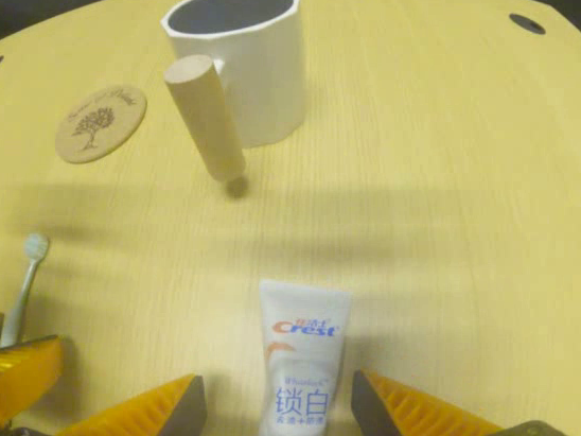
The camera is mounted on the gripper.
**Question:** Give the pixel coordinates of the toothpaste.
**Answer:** <297, 395>

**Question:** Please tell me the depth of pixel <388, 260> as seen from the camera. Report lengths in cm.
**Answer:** 18.2 cm

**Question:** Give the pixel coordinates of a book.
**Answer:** not in this picture

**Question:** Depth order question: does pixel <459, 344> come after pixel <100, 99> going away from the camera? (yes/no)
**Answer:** no

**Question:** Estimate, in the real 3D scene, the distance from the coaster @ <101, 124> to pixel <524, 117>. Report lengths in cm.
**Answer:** 34.8 cm

